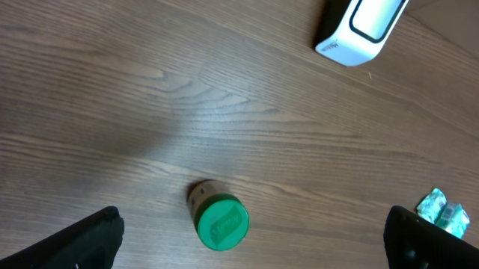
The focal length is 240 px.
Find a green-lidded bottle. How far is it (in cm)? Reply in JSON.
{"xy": [220, 217], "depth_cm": 28.9}
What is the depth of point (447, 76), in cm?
52.9
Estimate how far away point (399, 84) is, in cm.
48.2
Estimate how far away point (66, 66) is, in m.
0.292
